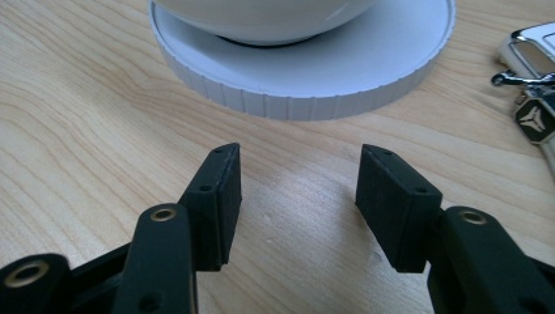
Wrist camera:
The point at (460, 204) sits 11.1 cm from the camera.
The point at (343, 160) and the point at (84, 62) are 14.6 cm apart.
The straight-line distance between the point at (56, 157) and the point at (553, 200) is 20.5 cm.
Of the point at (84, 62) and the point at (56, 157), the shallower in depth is the point at (56, 157).
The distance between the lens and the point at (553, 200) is 11.1 cm.
